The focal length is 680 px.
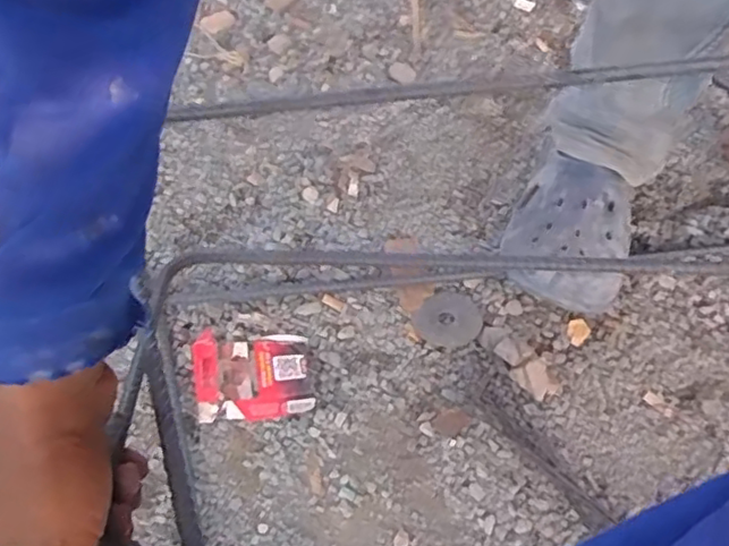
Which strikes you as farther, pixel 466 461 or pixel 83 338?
pixel 466 461

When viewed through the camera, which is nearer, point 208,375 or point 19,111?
point 19,111

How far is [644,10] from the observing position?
59.0cm

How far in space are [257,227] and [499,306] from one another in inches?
10.27

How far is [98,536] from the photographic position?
0.259 m

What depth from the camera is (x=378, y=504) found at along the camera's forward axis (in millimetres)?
601

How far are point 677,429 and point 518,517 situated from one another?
18.1 centimetres

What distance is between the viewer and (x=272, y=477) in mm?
597

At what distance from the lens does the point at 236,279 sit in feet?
2.233

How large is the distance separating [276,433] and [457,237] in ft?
0.965

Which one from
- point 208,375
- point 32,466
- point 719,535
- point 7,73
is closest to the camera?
point 719,535

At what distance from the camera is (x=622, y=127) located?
0.695m

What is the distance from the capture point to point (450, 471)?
62.9 cm

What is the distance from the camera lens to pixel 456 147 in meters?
0.823

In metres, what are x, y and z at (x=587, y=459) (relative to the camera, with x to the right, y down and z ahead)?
(0.198, 0.171, 0.658)

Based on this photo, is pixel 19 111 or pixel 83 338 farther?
pixel 83 338

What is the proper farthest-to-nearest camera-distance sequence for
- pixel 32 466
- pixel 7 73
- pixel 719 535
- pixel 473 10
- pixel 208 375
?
pixel 473 10, pixel 208 375, pixel 32 466, pixel 7 73, pixel 719 535

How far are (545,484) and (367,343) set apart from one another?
0.661 feet

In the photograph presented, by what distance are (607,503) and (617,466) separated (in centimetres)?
3.9

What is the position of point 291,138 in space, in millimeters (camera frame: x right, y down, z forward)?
(-87, -156, 791)

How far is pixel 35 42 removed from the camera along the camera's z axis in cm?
21.5

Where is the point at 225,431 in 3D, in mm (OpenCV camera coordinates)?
(-128, 145, 603)

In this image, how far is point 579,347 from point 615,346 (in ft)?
0.115
